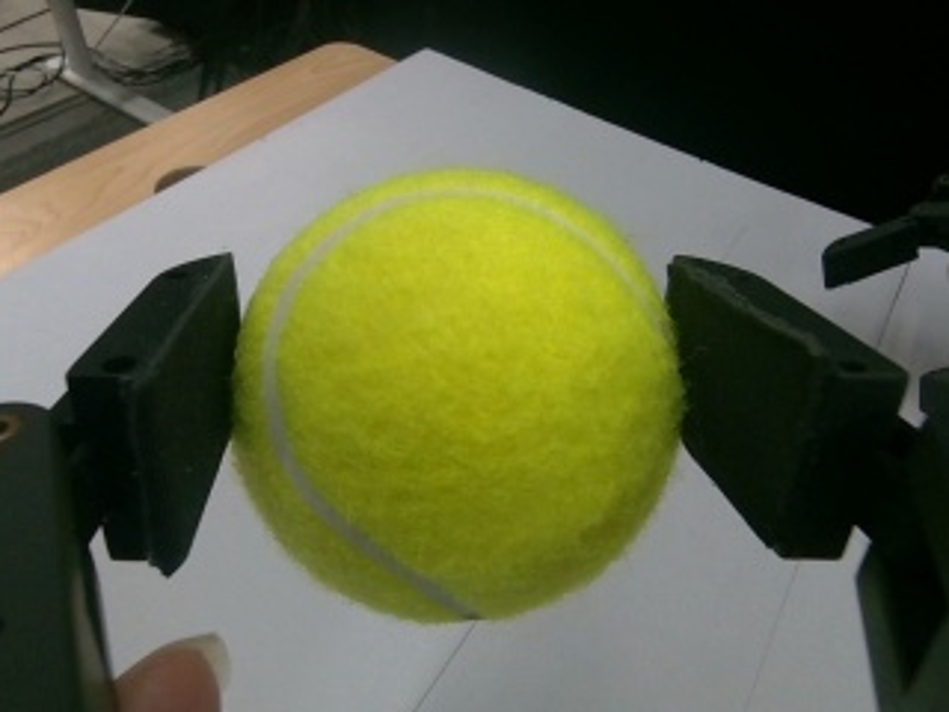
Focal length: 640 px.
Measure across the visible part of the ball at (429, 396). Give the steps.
Physical span: about 6.7 cm
Edge pixels: (238, 396), (680, 396)
Apparent span = 680 - 238 = 442 px
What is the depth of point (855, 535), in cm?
27.4
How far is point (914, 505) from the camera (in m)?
0.069
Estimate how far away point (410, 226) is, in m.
0.092
